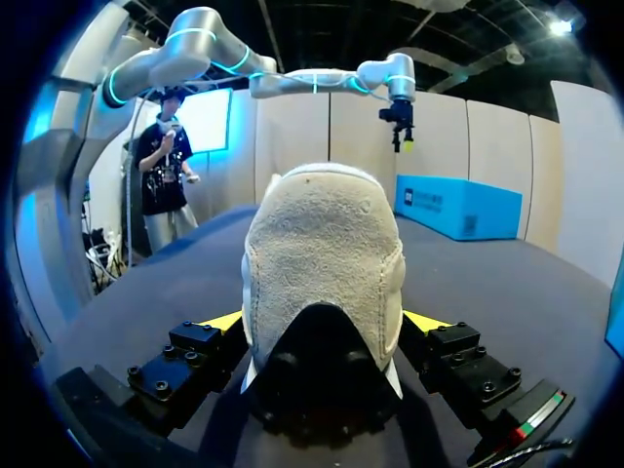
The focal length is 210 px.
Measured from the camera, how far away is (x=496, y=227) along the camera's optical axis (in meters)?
0.406

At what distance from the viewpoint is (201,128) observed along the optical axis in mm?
1489

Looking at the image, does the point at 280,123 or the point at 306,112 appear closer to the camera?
the point at 306,112

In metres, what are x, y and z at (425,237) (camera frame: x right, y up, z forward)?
(0.229, 0.006, 0.430)

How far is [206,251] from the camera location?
32.7cm

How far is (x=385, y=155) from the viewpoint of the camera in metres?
1.744

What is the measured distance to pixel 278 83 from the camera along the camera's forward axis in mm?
557

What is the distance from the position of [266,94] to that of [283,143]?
3.826 feet

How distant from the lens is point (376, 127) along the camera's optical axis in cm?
163.1

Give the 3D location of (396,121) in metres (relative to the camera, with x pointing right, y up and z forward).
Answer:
(0.241, 0.403, 0.584)

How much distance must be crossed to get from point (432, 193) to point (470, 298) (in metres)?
0.375

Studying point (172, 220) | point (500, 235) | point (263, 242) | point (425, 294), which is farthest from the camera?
point (172, 220)

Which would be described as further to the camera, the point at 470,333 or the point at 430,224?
the point at 430,224

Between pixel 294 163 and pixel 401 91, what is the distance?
51.94 inches

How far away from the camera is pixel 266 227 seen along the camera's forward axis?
6.0cm

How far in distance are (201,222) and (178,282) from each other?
1897 millimetres

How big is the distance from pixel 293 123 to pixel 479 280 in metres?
1.811

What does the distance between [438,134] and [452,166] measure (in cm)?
34.8

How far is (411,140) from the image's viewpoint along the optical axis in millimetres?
551

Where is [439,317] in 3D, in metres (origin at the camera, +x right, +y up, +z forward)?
(0.112, -0.076, 0.169)

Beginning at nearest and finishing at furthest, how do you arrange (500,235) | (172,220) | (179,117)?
1. (500,235)
2. (172,220)
3. (179,117)

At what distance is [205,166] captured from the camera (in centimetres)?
166.1

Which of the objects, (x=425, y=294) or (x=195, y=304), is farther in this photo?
(x=425, y=294)
